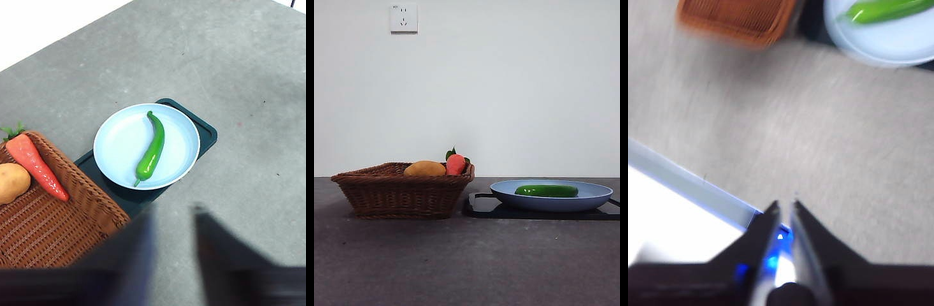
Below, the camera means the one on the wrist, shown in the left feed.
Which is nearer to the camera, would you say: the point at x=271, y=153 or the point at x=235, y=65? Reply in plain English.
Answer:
The nearer one is the point at x=271, y=153.
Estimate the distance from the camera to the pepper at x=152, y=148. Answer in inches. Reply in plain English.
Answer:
Roughly 21.3 inches from the viewpoint.
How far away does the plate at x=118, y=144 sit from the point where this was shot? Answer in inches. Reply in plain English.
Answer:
Estimated at 22.8 inches.
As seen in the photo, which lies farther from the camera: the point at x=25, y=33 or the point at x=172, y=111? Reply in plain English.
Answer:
The point at x=25, y=33, I'd say.
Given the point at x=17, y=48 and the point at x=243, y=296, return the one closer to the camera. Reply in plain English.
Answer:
The point at x=243, y=296 is closer.
